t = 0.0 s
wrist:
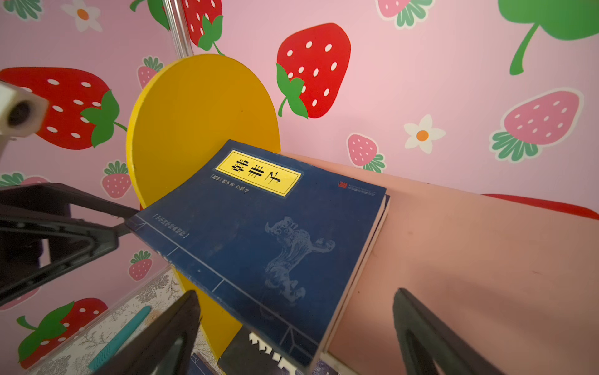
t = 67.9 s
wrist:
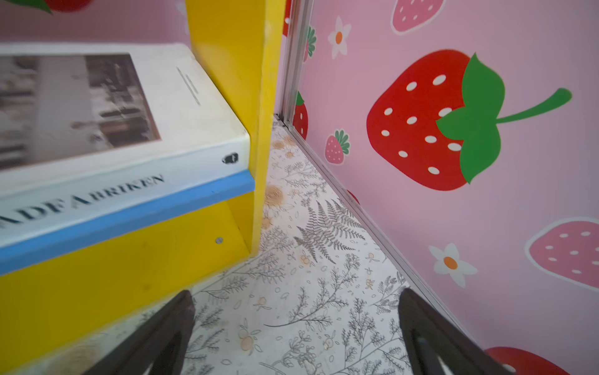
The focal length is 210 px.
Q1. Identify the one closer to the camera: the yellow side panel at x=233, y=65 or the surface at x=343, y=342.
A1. The yellow side panel at x=233, y=65

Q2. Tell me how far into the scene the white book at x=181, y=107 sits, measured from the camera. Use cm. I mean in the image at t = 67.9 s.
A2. 18.1 cm

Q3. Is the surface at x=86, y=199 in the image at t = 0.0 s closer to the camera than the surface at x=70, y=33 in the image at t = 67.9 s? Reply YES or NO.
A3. YES

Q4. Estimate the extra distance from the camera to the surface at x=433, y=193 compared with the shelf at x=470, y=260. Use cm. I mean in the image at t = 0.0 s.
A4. 7.0 cm

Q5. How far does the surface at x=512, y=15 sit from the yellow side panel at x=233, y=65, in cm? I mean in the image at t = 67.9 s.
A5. 26.7 cm

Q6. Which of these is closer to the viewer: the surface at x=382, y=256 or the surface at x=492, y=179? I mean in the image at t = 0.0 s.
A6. The surface at x=382, y=256

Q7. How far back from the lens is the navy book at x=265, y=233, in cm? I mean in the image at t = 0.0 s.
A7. 15.3 cm

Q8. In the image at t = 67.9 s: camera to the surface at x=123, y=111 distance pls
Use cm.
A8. 16.6 cm

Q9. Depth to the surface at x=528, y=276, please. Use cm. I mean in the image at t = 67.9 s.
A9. 23.8 cm

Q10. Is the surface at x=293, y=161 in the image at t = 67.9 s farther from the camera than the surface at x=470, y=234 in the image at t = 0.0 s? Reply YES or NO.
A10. YES

